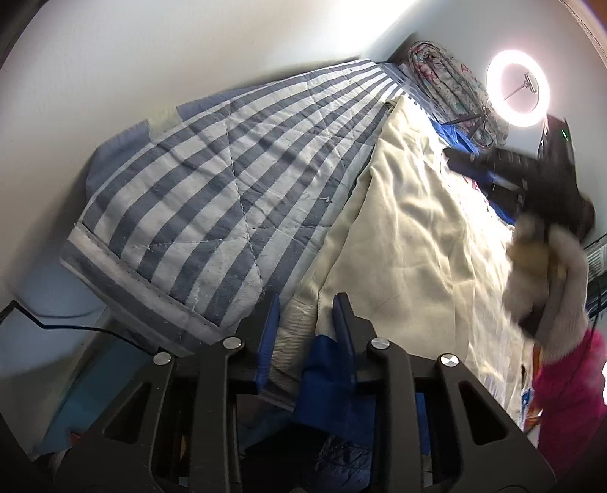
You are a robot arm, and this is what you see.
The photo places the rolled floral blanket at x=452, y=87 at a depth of 33.2 inches.
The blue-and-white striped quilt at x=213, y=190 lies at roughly 5.4 inches from the camera.
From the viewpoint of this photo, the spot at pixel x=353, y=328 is 3.5 inches away.
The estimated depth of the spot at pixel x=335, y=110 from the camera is 9.9 inches.
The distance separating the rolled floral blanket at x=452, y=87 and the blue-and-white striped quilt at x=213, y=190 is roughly 52.9 inches.
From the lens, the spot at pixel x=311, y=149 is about 7.9 inches away.
